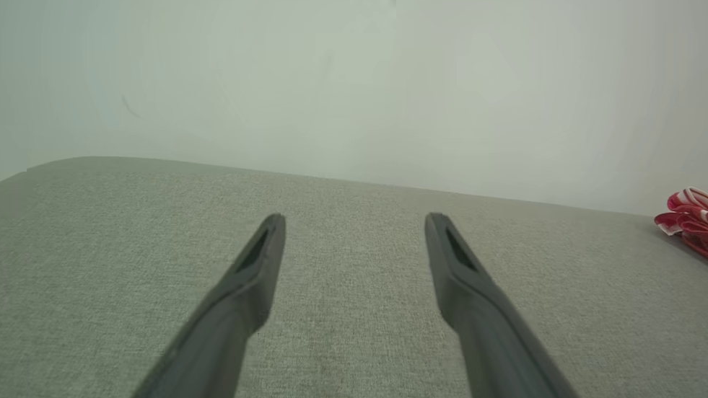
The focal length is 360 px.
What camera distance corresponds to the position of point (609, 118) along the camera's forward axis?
62.2 centimetres

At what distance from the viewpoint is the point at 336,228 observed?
1.077 feet

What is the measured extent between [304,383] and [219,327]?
0.146 meters

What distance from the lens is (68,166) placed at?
0.388 m

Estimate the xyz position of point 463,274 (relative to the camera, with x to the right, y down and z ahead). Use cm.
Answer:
(2.4, 1.7, 7.9)

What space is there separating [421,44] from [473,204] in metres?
0.265

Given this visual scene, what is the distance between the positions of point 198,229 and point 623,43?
700 mm

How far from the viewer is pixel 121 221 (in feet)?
0.956

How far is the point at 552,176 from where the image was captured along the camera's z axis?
2.174 ft

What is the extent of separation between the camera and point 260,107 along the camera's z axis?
55.0 centimetres

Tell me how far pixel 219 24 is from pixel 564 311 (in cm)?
54.0

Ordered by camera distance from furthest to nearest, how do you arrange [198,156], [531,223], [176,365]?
[198,156]
[531,223]
[176,365]

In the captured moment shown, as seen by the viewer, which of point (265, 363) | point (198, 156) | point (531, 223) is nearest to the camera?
point (265, 363)

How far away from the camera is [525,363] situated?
6.2 cm

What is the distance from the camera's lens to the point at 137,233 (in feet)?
0.917

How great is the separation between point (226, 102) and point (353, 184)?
0.852ft

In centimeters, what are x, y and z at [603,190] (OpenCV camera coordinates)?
(48.8, -1.6, 68.8)

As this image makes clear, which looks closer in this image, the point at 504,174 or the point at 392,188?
the point at 392,188

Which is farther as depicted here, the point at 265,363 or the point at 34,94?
the point at 34,94

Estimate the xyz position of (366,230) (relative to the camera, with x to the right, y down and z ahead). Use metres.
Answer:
(0.011, 0.030, 0.333)

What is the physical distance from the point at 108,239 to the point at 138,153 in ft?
1.142

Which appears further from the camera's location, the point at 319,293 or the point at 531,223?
the point at 531,223

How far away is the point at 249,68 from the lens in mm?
524
